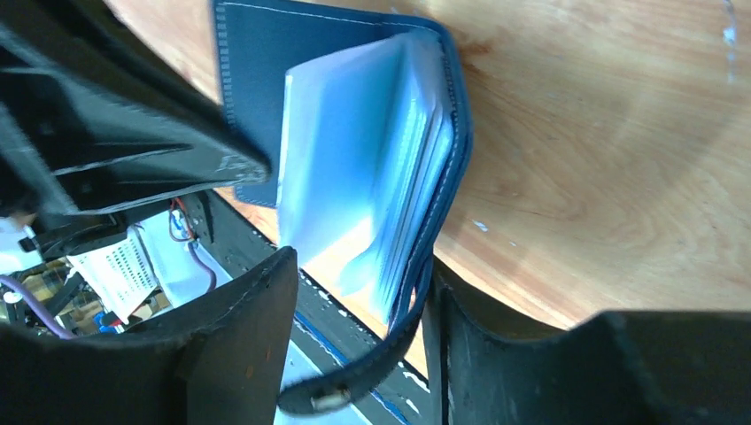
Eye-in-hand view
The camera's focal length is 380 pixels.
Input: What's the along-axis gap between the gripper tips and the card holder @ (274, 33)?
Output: 0.063 m
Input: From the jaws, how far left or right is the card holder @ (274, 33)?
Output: left 0.031 m
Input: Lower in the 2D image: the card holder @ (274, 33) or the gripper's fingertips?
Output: the gripper's fingertips
